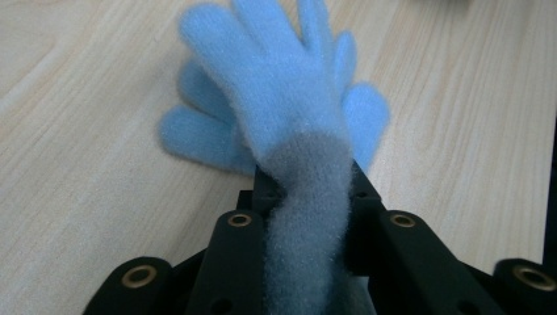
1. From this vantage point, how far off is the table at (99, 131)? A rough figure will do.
109 mm
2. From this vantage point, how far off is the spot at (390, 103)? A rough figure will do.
138 mm
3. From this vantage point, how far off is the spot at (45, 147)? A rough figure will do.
104 mm
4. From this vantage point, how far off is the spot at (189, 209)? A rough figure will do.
108 mm
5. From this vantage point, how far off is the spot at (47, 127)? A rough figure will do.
106 mm
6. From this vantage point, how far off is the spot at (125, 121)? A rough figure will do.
112 mm
